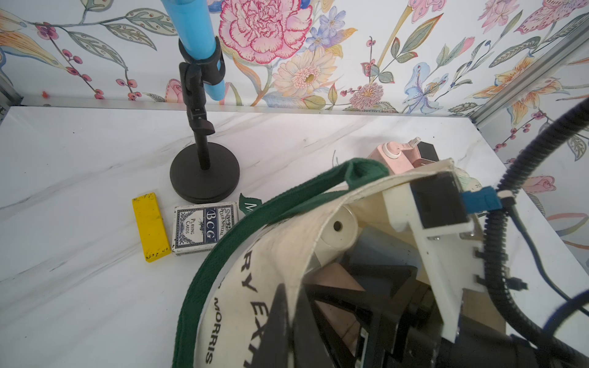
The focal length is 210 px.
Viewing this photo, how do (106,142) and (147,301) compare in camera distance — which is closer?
(147,301)

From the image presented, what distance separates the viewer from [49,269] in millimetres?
253

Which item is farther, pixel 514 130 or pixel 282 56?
pixel 514 130

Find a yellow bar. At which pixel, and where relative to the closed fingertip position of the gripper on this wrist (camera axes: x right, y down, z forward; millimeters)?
(150,225), offset (-200, 11, 197)

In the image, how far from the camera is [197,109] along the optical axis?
9.06 inches

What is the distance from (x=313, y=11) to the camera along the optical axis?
34.7 centimetres

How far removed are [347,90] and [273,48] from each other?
20.9 cm

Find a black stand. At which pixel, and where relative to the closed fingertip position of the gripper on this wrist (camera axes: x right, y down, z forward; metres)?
(204, 178), offset (-0.143, -0.053, 0.243)

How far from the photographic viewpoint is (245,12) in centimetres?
32.8

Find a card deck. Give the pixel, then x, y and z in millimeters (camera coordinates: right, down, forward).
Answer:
(204, 228), at (-127, 66, 302)

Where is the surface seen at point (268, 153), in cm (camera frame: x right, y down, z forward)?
(-4.7, -4.8, 41.0)

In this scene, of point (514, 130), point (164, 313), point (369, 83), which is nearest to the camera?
point (164, 313)

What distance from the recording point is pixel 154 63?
0.368 metres

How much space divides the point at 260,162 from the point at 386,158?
9.34 inches

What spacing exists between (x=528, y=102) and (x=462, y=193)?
0.793 meters

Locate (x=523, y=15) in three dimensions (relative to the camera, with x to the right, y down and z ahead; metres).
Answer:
(0.491, -0.326, 0.437)

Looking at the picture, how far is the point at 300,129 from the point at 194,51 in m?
0.283

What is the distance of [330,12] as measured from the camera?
13.90 inches

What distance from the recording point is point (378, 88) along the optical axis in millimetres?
519

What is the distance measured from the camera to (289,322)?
0.072m
